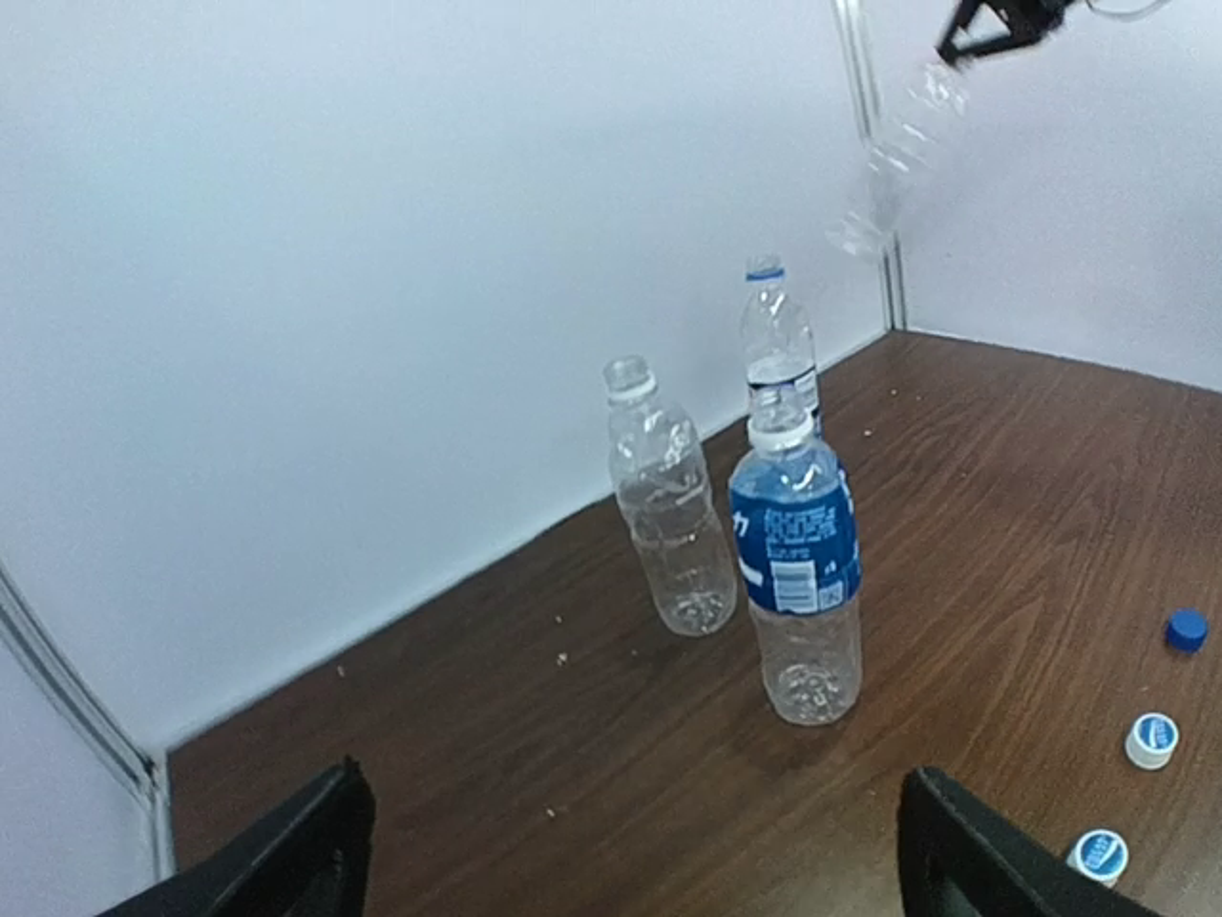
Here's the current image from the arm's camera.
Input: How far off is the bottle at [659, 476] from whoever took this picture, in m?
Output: 0.399
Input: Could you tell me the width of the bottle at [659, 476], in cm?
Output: 6.0
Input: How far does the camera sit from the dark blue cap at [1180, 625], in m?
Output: 0.314
